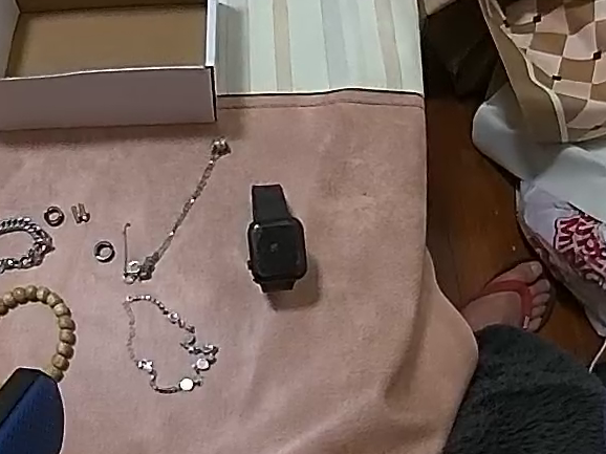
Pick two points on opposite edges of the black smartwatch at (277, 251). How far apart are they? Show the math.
Actual size ≈ 6.8 cm
Endpoints: (277, 185), (277, 290)
Apparent size = 290 - 185 = 105 px
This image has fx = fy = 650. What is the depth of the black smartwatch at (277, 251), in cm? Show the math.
Depth = focal length × actual size / apparent size = 650 × 6.8 / 105 = 42.1 cm
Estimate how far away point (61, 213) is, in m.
0.421
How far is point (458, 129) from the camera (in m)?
1.017
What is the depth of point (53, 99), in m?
0.413
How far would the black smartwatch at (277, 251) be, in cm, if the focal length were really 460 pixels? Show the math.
Depth = focal length × actual size / apparent size = 460 × 6.8 / 105 = 29.8 cm
